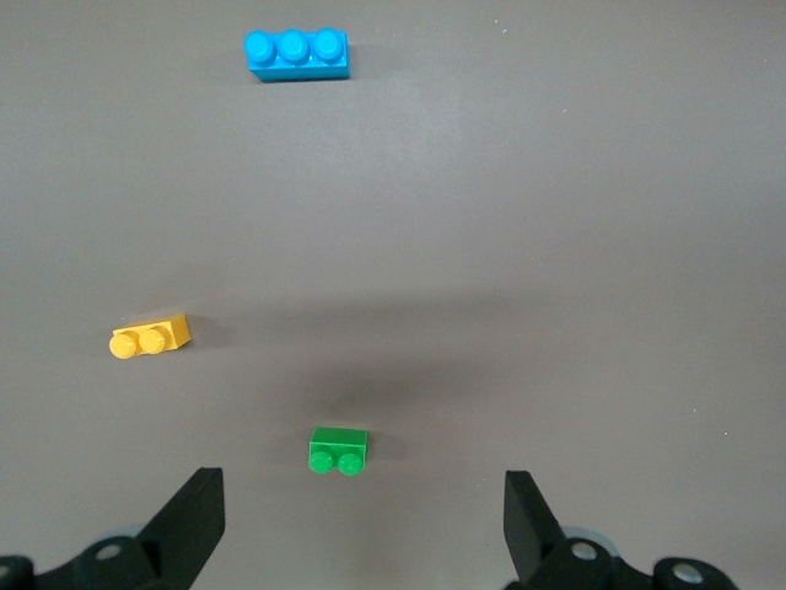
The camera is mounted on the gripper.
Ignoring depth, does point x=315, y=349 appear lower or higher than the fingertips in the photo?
higher
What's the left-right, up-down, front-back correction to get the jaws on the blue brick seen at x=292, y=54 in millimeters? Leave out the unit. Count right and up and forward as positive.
-86, +264, +297
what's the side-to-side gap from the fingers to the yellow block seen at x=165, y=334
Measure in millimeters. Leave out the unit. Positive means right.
-232
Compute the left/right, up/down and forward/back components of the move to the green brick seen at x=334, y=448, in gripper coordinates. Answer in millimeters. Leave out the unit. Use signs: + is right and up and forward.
-59, -133, +354
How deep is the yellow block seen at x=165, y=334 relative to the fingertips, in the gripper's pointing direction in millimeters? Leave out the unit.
330
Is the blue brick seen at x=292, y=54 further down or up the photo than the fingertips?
up
